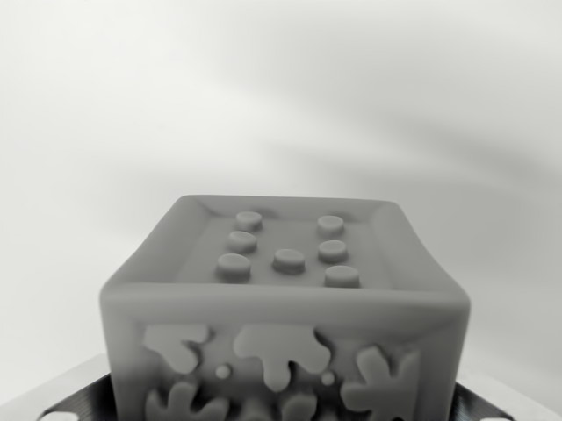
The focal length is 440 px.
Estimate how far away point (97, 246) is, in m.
0.233
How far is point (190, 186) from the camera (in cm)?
22.4
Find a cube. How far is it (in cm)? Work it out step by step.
Pixel: (284, 309)
Endpoints: (101, 308), (468, 308)
Apparent size = 468 - 101 = 367 px
True size ≈ 5.8 cm
Depth = focal length × true size / apparent size = 440 × 5.8 / 367 = 7.0 cm
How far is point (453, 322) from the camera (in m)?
0.072
